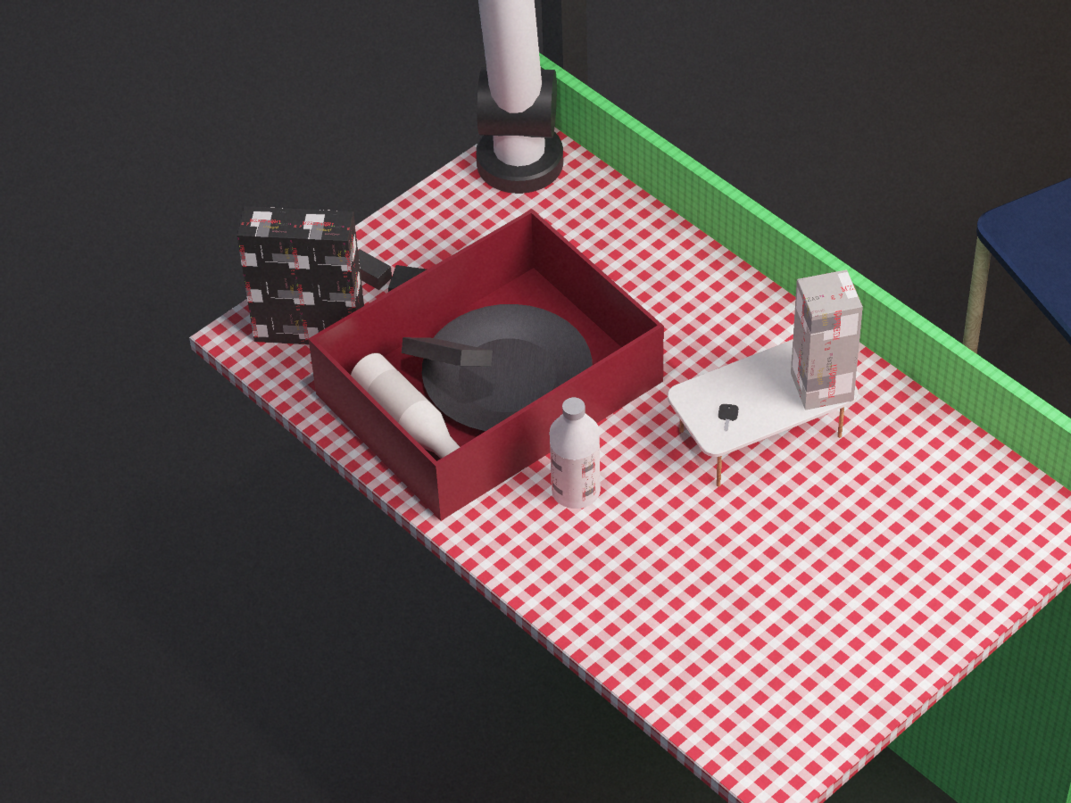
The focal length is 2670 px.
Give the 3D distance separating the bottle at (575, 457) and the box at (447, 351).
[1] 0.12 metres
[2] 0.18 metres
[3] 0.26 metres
[3]
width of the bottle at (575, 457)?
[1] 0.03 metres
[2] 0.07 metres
[2]
